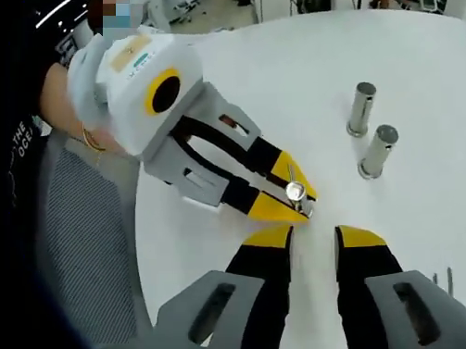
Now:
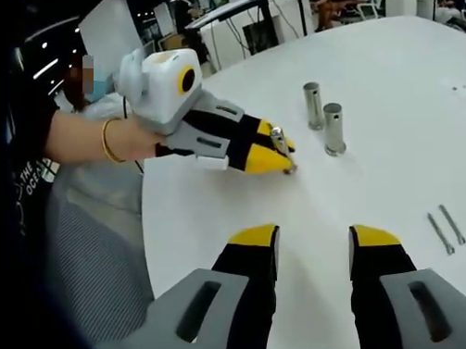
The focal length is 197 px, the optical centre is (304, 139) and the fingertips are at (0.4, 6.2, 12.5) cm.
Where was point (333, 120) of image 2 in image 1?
[384, 149]
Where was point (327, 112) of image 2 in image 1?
[380, 138]
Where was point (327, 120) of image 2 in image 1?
[375, 143]
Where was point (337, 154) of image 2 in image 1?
[370, 177]
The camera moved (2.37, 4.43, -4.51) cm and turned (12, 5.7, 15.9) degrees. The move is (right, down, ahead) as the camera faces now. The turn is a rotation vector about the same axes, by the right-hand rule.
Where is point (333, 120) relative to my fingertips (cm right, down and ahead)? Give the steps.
Same point in image 1: (384, 149)
Lens distortion: small
Without the rotation = (384, 149) rotated by (-12, -5.7, -15.9) degrees = (369, 170)
Disparity in y = 170 − 120 = 50 px
Pixels from centre = 170 − 139 = 31 px
Depth = (focal length × move down − pixels from centre × move ahead) ÷ disparity = (197 × 4.43 − 31 × (-4.51)) ÷ 50 = (872.71 − (-139.81)) ÷ 50 = 1012.52 ÷ 50 = 20.3 cm
Right of the camera = (x − centre x) × depth ÷ focal length = (333 − 304) × 20.3 ÷ 197 = 3.0 cm
Down from the camera = (y − centre y) × depth ÷ focal length = (120 − 139) × 20.3 ÷ 197 = -2.0 cm
Offset = (right, down, depth) − fingertips = (3.0, -2.0, 20.3) − (0.4, 6.2, 12.5) = (2.6, -8.2, 7.8) cm
Between the fingers? no
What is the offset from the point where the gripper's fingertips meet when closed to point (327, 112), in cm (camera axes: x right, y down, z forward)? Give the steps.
Same point in image 1: (380, 138)
Lens distortion: small
Without the rotation = (380, 138) rotated by (-12, -5.7, -15.9) degrees = (362, 161)
Disparity in y = 161 − 112 = 49 px
Pixels from centre = 161 − 139 = 22 px
Depth = (focal length × move down − pixels from centre × move ahead) ÷ disparity = (197 × 4.43 − 22 × (-4.51)) ÷ 49 = (872.71 − (-99.22)) ÷ 49 = 971.93 ÷ 49 = 19.8 cm
Right of the camera = (x − centre x) × depth ÷ focal length = (327 − 304) × 19.8 ÷ 197 = 2.3 cm
Down from the camera = (y − centre y) × depth ÷ focal length = (112 − 139) × 19.8 ÷ 197 = -2.7 cm
Offset = (right, down, depth) − fingertips = (2.3, -2.7, 19.8) − (0.4, 6.2, 12.5) = (1.9, -8.9, 7.3) cm
Between the fingers? no
